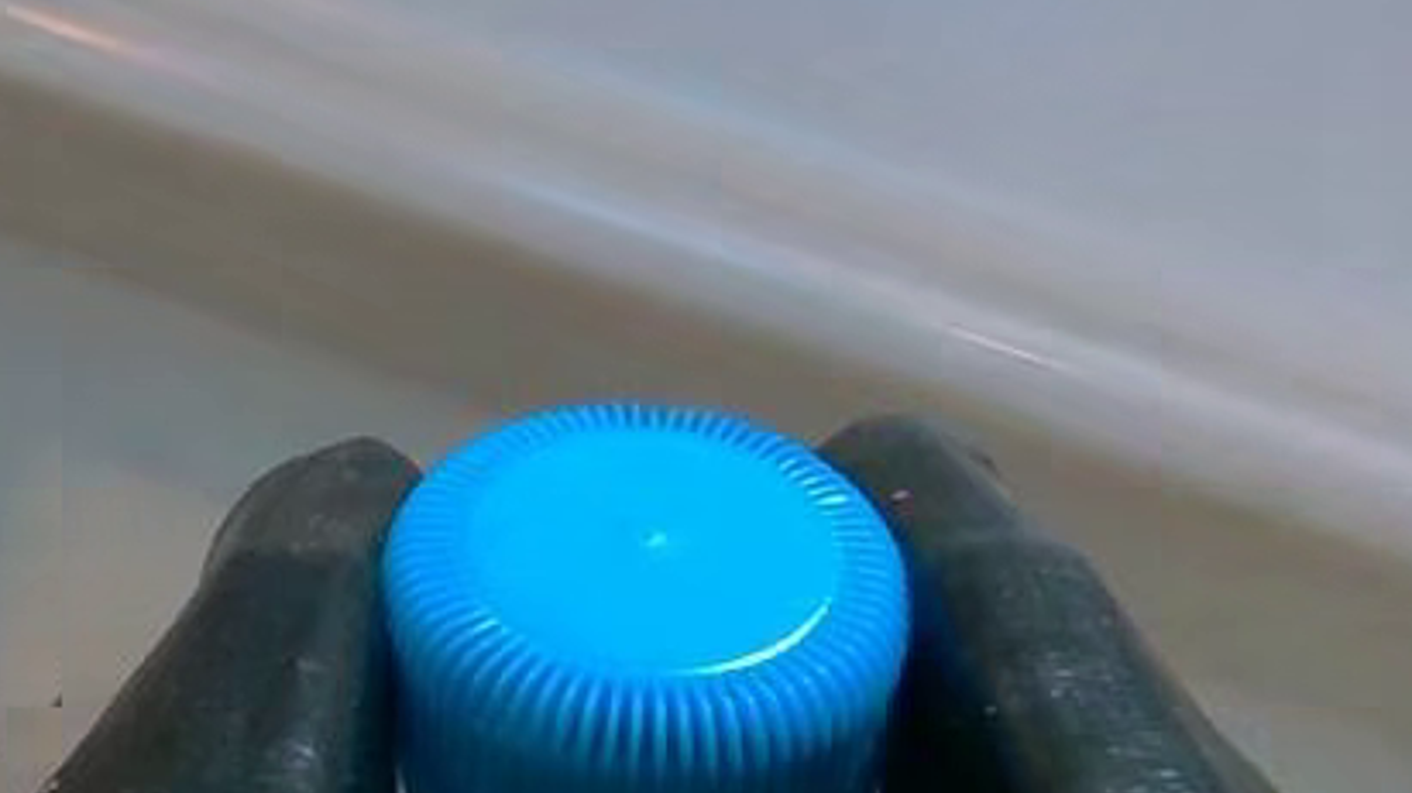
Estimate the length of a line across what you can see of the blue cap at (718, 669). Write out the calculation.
Physical size ≈ 2.6 cm
Opposite edges: (400, 669), (898, 669)
Size in the image = 898 − 400 = 498 px
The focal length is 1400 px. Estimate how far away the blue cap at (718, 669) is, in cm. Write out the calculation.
Distance = focal length × physical size / size in the image = 1400 × 2.6 / 498 = 7.3 cm
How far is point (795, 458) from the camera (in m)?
0.086
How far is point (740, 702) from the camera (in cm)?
7.0
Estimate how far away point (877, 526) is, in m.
0.081
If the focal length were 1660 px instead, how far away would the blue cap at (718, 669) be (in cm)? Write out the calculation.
Distance = focal length × physical size / size in the image = 1660 × 2.6 / 498 = 8.7 cm
